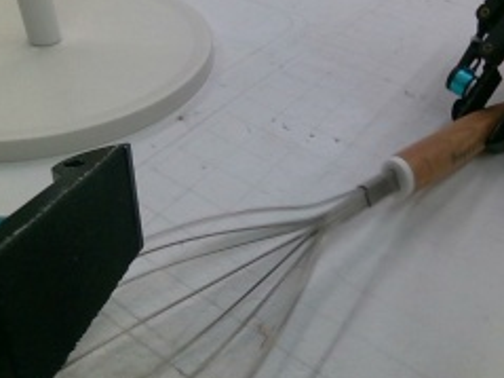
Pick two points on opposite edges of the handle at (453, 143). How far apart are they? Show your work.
Physical size: about 2.1 cm
Edge pixels: (444, 126), (464, 164)
Size in pixels = sqrt((464 - 444)^2 + (164 - 126)^2) = 43 px
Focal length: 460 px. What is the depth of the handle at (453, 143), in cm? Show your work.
Distance = focal length * physical size / size in pixels = 460 * 2.1 / 43 = 22.5 cm
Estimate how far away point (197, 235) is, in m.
0.194
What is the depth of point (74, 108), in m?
0.238
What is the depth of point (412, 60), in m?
0.344
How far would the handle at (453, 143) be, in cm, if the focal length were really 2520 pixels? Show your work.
Distance = focal length * physical size / size in pixels = 2520 * 2.1 / 43 = 123.1 cm
